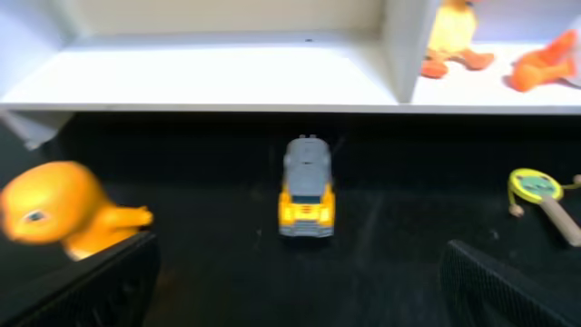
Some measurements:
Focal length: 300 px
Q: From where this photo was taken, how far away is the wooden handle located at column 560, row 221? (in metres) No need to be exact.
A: Its depth is about 0.31 metres.
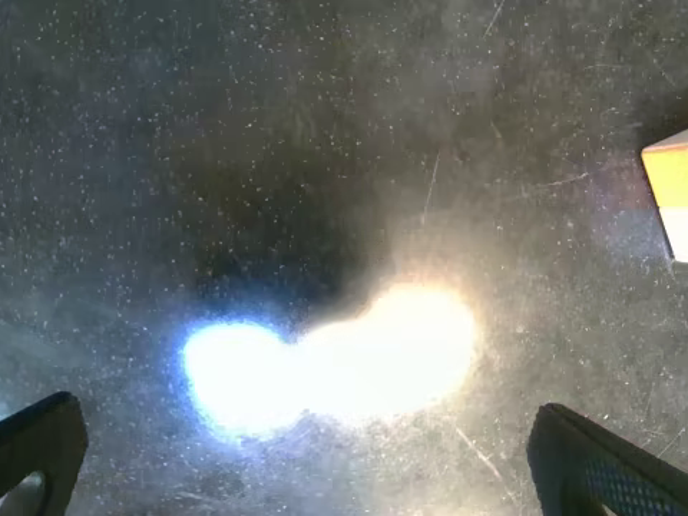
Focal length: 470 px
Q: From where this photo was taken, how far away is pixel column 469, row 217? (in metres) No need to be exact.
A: Its depth is about 0.20 metres.
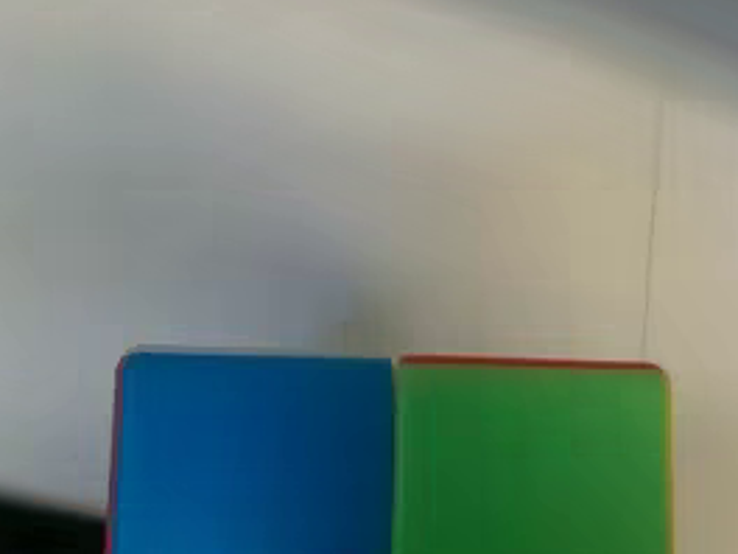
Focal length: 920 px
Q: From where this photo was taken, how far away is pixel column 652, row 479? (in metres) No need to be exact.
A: Its depth is about 0.08 metres.
